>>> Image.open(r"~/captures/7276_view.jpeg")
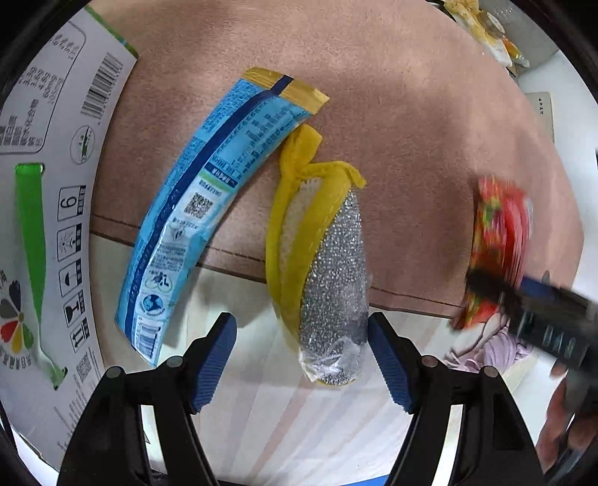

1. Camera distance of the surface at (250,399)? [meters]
0.161
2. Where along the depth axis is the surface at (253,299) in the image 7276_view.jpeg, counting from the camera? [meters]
0.132
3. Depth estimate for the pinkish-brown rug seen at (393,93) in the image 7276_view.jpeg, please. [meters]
0.105
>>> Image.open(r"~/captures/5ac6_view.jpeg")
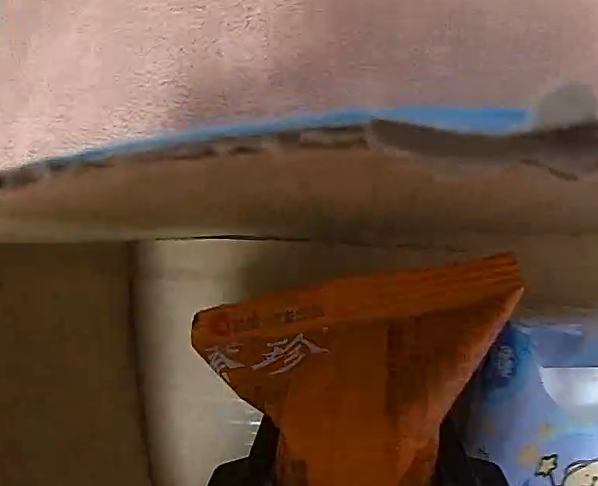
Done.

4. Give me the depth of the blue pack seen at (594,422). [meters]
0.105
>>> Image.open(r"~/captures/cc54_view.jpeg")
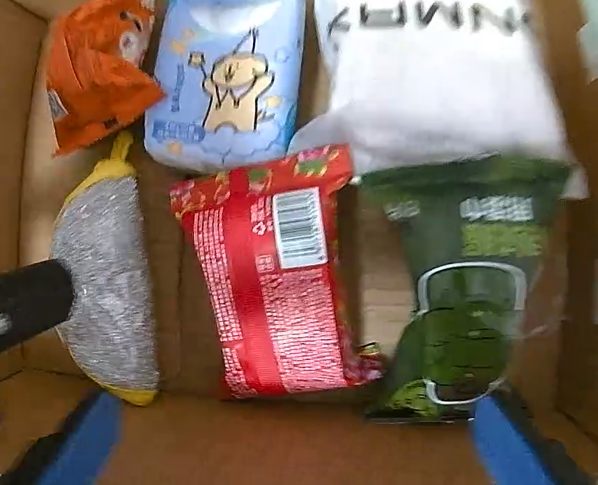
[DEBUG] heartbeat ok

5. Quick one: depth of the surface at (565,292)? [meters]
0.179
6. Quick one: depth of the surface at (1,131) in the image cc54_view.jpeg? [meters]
0.181
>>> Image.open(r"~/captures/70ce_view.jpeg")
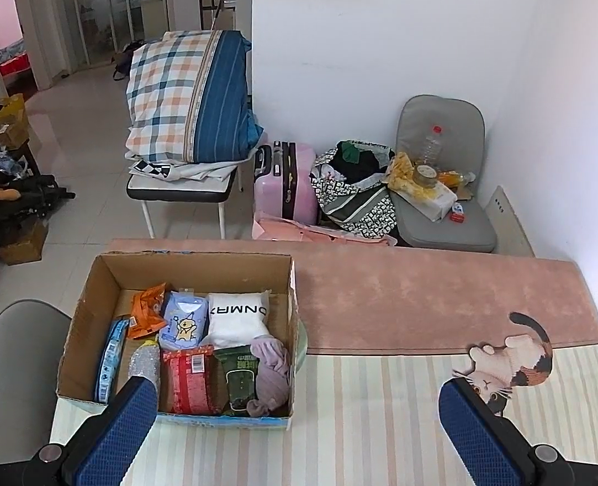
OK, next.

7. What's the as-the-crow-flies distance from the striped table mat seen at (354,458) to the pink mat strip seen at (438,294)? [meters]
0.355
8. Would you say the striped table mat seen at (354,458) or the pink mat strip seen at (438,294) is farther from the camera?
pink mat strip
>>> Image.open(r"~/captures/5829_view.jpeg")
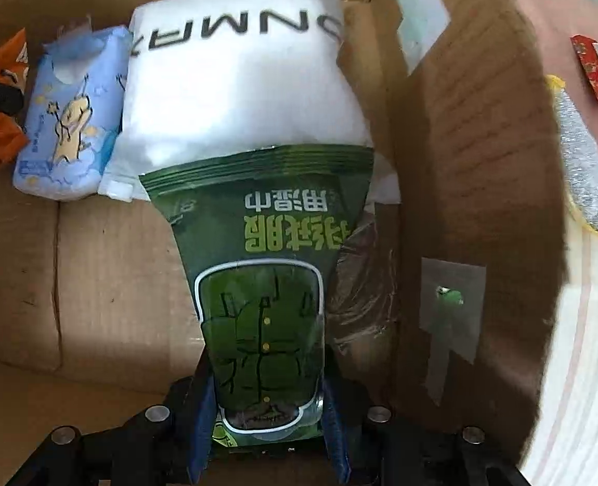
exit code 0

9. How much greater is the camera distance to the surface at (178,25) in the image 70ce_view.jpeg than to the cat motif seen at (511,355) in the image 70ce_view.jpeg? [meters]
2.583
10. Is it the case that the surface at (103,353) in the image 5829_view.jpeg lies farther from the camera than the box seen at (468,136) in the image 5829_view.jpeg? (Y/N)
Y
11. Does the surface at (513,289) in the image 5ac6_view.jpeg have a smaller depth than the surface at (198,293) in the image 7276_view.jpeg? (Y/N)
Y
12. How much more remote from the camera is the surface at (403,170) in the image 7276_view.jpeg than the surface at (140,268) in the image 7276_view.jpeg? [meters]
0.029
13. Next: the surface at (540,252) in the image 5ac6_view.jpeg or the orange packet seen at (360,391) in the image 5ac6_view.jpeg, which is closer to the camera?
orange packet seen at (360,391) in the image 5ac6_view.jpeg
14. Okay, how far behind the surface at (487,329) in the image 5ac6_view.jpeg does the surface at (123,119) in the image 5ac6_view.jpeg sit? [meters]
0.065
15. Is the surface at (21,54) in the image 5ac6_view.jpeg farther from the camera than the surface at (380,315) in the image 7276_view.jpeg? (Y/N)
Y
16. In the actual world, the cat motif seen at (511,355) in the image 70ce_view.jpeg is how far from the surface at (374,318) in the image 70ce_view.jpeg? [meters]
0.292
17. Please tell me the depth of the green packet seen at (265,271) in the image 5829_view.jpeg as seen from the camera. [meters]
0.099
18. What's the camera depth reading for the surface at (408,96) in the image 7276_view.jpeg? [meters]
0.106
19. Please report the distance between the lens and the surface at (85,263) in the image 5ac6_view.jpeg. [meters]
0.129
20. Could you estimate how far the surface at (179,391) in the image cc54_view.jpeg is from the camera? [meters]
0.204
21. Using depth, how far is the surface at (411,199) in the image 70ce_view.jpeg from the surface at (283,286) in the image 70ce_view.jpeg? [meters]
0.803
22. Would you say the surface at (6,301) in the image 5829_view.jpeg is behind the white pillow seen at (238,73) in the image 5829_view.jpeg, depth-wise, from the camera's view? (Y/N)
Y
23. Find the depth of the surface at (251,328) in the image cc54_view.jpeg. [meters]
0.179
